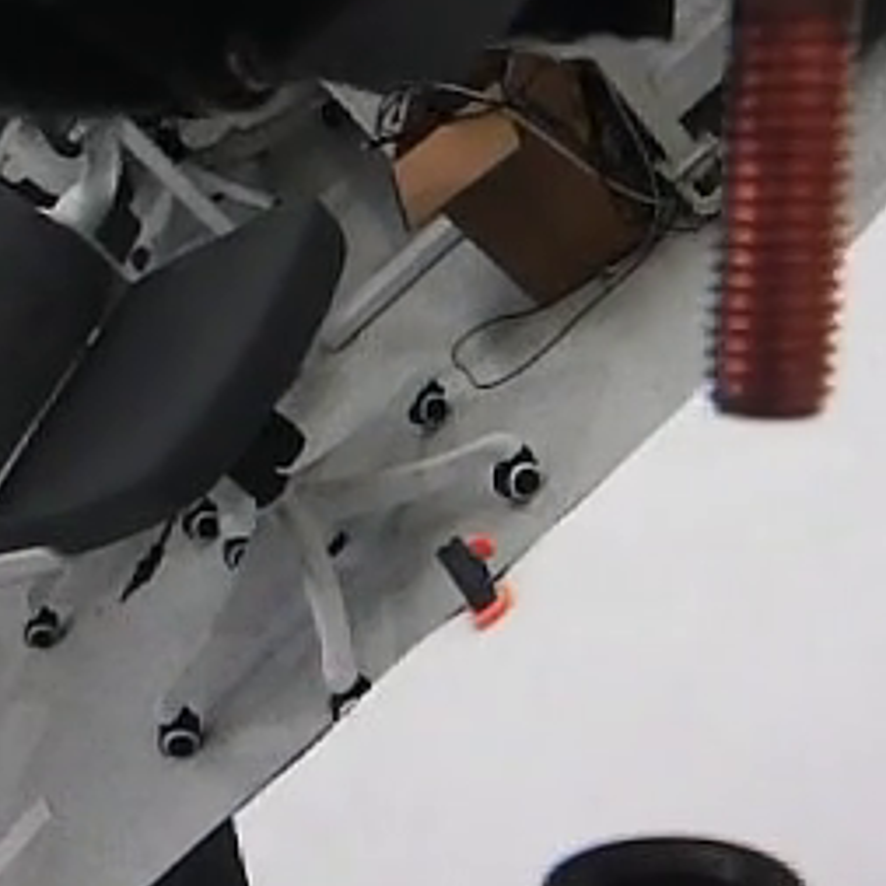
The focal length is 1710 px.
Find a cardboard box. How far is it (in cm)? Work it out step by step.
Location: (548, 222)
Edges: (476, 104), (576, 285)
Apparent size = √((576 − 476)² + (285 − 104)²) = 207 px
Real size ≈ 30.7 cm
Distance from the camera = focal length × real size ÷ apparent size = 1710 × 30.7 ÷ 207 = 253.6 cm
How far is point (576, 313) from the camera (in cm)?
265.9
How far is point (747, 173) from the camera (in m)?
0.10
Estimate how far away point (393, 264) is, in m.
3.11
